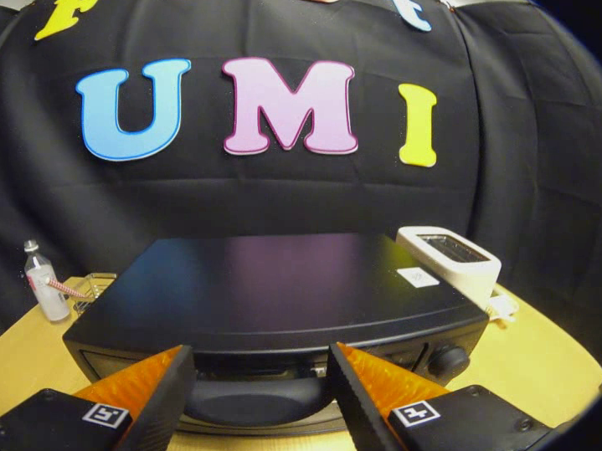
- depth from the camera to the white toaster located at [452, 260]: 35.1cm
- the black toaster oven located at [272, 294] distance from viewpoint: 20.4cm
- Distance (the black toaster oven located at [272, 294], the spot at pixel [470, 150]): 101.4cm
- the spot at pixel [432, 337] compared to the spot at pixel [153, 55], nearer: the spot at pixel [432, 337]
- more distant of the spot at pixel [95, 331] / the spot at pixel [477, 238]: the spot at pixel [477, 238]
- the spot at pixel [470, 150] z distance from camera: 85.7cm
